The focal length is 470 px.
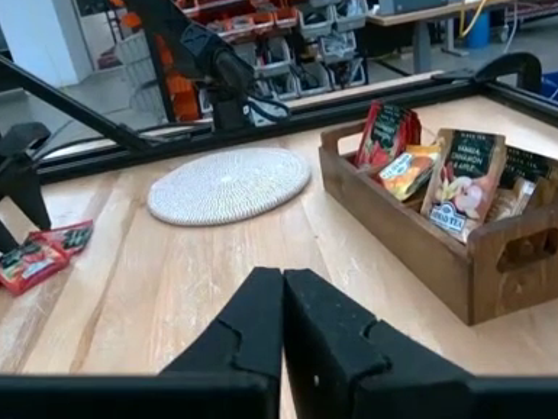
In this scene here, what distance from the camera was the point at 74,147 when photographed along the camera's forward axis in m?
0.739

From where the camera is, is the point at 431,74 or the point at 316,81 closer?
the point at 431,74

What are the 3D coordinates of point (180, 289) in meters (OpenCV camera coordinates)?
(-0.083, 0.067, 0.391)

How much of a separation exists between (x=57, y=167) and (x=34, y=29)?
13.684 ft

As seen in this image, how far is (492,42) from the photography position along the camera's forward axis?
358.3cm

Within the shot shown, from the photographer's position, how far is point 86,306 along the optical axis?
1.269 ft

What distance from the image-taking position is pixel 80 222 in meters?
0.539

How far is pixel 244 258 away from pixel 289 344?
0.330 metres

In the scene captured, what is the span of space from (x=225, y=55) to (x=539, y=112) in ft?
1.319

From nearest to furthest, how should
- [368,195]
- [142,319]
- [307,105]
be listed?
[142,319]
[368,195]
[307,105]

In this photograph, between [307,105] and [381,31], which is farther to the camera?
[381,31]

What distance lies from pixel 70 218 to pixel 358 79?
1.880 metres

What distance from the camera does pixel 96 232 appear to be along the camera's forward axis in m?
0.509

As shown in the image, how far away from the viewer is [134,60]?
253.4 cm

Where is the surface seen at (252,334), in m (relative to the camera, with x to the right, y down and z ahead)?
(-0.004, 0.019, 0.071)

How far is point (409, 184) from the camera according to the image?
387mm

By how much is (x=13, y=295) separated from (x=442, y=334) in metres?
0.363

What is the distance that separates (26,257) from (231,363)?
465 millimetres

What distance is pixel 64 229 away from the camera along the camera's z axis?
20.35 inches

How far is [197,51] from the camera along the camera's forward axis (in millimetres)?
608

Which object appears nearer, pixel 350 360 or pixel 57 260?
pixel 350 360

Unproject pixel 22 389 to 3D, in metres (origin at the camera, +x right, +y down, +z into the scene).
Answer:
(-0.020, 0.014, 0.034)

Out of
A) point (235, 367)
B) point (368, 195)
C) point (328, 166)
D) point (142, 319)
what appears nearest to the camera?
point (235, 367)
